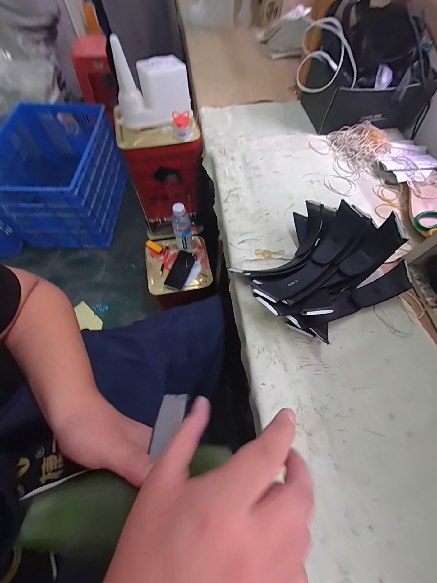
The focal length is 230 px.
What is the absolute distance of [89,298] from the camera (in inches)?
48.93

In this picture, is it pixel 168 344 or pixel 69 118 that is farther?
pixel 69 118

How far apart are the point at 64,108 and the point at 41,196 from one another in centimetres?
88.0

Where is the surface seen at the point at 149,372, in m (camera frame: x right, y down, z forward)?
(-0.135, 0.160, 0.445)

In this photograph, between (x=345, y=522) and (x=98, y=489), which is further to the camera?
(x=345, y=522)

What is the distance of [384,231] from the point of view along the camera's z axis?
384 millimetres

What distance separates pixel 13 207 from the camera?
1098mm

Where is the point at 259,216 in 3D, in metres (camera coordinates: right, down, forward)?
(0.097, -0.178, 0.537)

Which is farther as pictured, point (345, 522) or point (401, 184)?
point (401, 184)

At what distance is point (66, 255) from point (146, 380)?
1.31 meters

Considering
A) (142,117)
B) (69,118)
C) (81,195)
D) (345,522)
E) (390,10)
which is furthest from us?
(69,118)

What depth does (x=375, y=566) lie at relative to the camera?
283 millimetres

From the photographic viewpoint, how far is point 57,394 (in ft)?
0.78

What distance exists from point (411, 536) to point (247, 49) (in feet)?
4.67

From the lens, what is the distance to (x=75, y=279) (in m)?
1.35

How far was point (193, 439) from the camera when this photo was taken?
0.18m

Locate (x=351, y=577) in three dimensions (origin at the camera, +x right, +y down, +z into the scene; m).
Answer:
(0.163, 0.352, 0.279)

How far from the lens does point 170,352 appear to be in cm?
46.5

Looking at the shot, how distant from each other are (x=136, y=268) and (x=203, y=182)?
27.27 inches

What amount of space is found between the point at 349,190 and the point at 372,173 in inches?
3.78

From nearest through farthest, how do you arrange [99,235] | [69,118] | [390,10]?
[390,10]
[99,235]
[69,118]

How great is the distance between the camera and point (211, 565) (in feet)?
0.40

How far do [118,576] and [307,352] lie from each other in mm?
345
